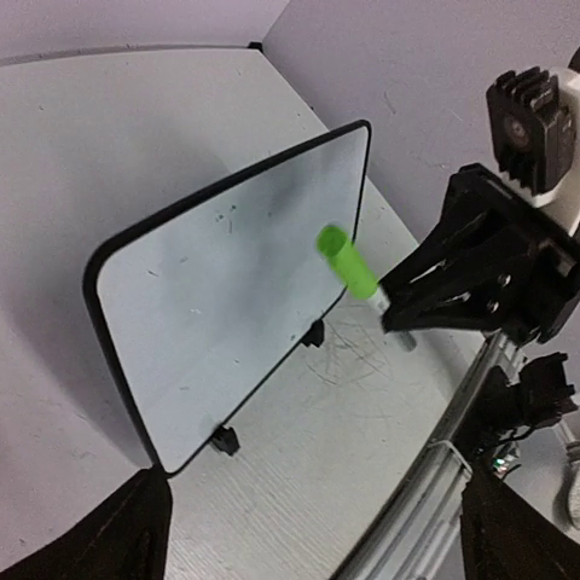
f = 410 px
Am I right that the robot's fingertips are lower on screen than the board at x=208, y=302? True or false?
True.
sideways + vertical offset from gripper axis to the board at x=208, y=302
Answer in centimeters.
6.9 cm left, 3.1 cm down.
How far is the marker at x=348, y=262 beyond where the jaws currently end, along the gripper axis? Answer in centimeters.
8.0 cm.
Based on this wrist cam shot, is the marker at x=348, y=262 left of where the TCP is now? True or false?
False.
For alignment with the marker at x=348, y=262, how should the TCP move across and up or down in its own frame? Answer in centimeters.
1.1 cm right, 2.7 cm up.
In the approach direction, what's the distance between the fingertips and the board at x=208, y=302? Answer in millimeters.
156 mm.
